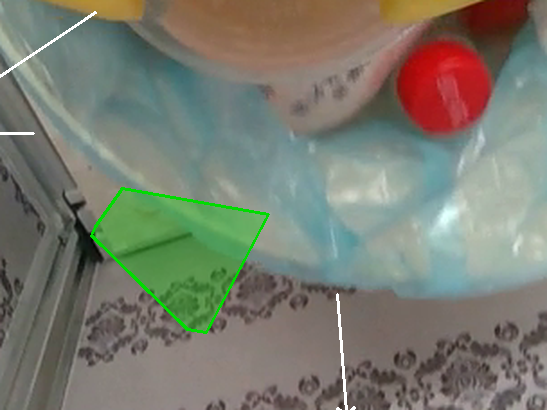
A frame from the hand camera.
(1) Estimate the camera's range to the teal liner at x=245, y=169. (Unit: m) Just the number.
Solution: 0.221
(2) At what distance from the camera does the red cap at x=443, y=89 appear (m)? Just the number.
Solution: 0.239
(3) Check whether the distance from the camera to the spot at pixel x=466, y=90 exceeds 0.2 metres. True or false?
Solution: True.
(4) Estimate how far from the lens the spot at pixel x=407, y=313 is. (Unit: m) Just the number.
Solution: 0.441
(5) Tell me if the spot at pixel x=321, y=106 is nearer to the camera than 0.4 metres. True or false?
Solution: True.
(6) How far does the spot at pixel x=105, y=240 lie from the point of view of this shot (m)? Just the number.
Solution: 0.591
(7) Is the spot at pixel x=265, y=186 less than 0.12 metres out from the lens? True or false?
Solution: False.
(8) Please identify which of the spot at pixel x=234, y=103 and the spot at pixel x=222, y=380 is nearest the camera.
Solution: spot at pixel x=234, y=103
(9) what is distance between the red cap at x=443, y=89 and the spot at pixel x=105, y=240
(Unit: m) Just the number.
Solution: 0.410
